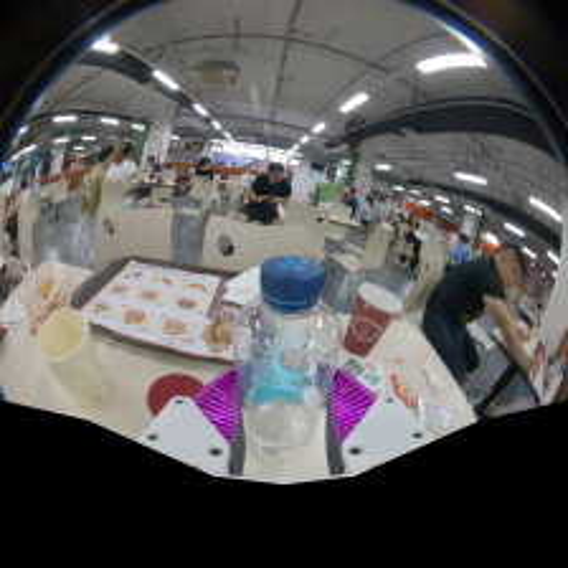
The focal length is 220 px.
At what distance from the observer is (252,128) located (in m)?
6.184

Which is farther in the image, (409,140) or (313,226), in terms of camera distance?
(409,140)

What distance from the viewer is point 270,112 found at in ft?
16.783

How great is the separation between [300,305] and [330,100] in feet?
19.019

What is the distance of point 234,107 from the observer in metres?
4.896

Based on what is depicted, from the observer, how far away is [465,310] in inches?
34.31

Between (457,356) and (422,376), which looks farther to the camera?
(457,356)

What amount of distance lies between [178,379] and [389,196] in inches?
305.24

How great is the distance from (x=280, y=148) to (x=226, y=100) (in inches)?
108.61

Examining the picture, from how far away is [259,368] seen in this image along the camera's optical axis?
9.2cm

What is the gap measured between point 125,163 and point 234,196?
5.076ft

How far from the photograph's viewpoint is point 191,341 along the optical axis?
0.332 metres

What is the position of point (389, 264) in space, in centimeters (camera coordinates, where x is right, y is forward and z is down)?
(214.7, 422.8, -37.0)

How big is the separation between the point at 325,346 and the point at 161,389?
0.872 feet

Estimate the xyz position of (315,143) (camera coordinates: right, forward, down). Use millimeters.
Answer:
(1047, 6513, -4827)

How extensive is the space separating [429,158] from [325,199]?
503.8 cm

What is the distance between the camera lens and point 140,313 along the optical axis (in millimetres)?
346

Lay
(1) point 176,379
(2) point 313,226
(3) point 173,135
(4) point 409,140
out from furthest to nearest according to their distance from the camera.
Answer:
(3) point 173,135 > (4) point 409,140 > (2) point 313,226 > (1) point 176,379

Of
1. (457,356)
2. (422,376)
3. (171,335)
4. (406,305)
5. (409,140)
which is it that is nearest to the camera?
(171,335)

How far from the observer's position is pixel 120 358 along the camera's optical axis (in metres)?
0.254

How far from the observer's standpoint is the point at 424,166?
525.1 centimetres

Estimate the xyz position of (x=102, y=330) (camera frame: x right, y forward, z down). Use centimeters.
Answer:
(-31.4, 27.3, 8.3)
